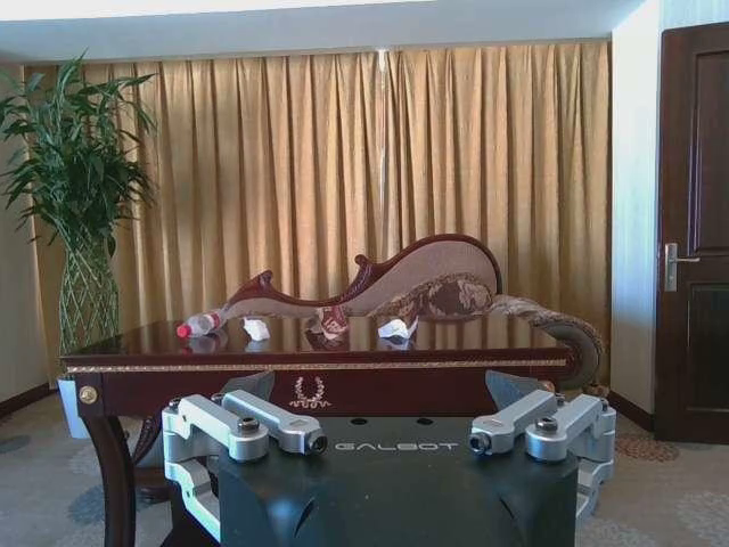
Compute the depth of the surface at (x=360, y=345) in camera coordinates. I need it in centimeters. 107.5 centimeters
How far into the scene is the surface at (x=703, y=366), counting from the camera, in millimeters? 2192 millimeters
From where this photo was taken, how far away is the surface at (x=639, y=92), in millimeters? 2397 millimeters
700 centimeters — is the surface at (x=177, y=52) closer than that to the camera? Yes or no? yes
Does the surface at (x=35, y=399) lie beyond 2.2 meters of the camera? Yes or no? yes
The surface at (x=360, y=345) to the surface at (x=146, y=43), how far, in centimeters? 265.3 centimeters
